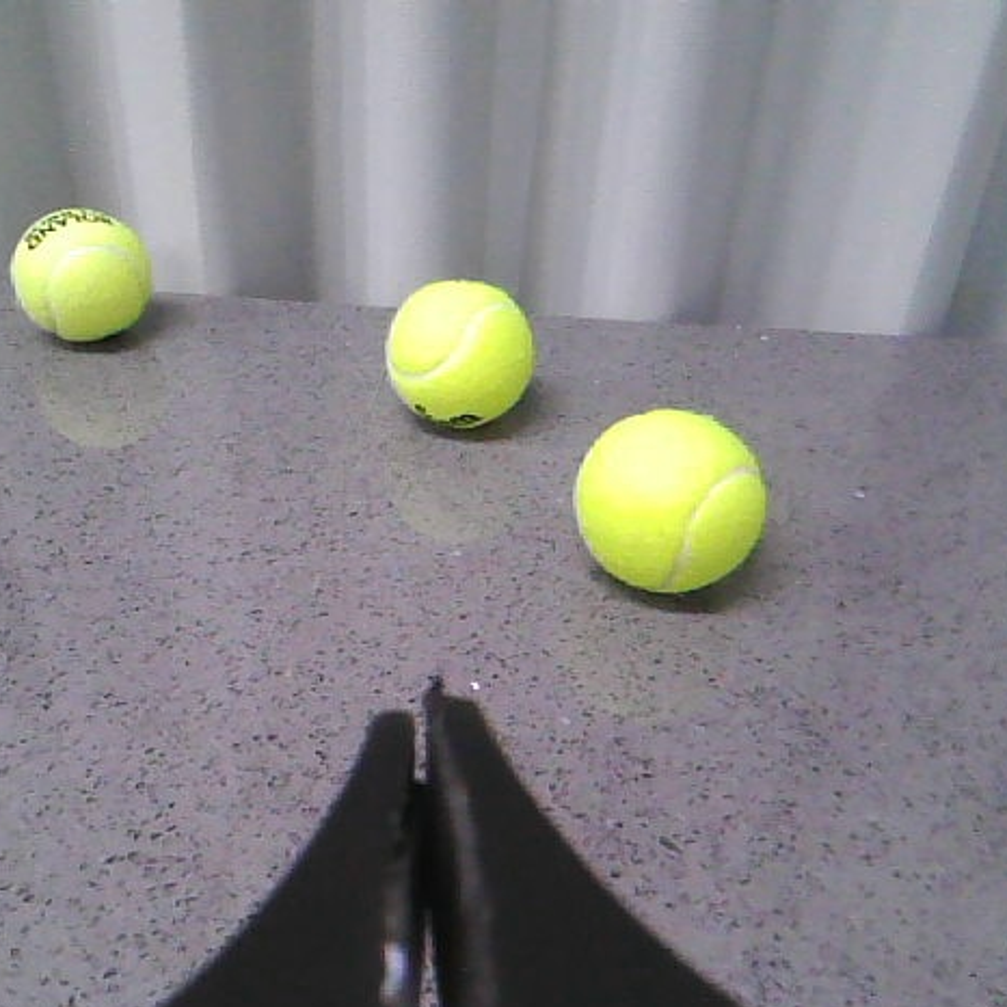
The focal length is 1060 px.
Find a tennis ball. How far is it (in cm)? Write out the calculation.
Position in the image: (670, 487)
Endpoints: (575, 500), (766, 500)
Size in pixels = 766 − 575 = 191 px
Real size ≈ 6.5 cm
Distance = focal length × real size ÷ size in pixels = 1060 × 6.5 ÷ 191 = 36.1 cm
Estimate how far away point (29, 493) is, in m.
0.444
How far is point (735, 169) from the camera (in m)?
0.583
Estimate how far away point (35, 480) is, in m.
0.454
